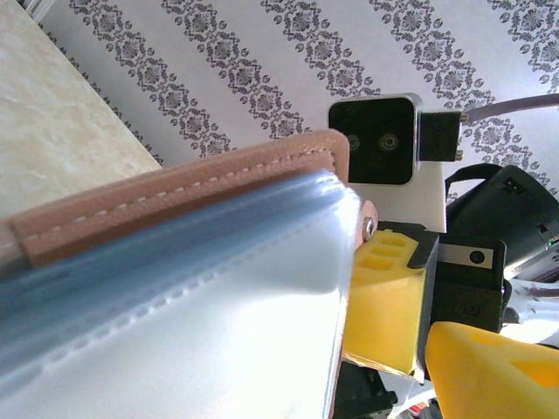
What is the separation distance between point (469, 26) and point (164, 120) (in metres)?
0.55

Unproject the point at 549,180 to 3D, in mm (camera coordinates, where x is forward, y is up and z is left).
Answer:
(595, 56, -484)

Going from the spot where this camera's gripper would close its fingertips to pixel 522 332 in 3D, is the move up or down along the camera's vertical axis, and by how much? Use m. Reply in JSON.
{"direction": "down", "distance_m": 0.074}

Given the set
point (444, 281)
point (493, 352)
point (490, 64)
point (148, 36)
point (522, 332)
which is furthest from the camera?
point (148, 36)

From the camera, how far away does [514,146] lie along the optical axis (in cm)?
58.8

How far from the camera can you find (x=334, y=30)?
57.6 centimetres

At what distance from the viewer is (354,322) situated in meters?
0.10

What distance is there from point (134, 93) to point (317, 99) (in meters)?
0.35

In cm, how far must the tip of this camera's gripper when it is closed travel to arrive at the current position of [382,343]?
3.5

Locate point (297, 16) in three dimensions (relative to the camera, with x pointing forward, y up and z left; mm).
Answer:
(578, 333, -40)

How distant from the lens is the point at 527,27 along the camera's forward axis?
1.749ft

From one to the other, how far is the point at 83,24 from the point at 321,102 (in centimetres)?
46.9

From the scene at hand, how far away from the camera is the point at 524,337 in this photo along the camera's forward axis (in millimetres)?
315

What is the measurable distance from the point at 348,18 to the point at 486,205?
1.556ft

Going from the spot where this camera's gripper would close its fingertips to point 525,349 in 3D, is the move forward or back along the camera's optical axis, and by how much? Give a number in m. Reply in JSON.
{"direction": "back", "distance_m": 0.020}

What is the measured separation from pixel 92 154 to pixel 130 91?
0.24m

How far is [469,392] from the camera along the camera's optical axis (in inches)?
2.95

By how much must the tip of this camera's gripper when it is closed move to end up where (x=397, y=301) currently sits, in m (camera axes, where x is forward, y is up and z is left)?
(0.012, 0.007, -0.038)

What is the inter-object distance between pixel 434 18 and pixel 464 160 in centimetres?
24.1

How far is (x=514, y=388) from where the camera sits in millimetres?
61

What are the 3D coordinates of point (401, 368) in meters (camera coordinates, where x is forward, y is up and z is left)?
(0.106, -0.049, -0.040)

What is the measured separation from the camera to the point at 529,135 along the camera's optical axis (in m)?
0.58

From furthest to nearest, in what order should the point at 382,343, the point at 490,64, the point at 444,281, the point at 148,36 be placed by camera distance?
the point at 148,36, the point at 490,64, the point at 444,281, the point at 382,343

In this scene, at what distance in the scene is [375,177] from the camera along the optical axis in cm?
17.3

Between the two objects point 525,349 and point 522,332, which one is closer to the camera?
point 525,349

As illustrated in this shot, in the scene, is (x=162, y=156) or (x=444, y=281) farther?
(x=162, y=156)

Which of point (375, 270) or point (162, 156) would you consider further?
point (162, 156)
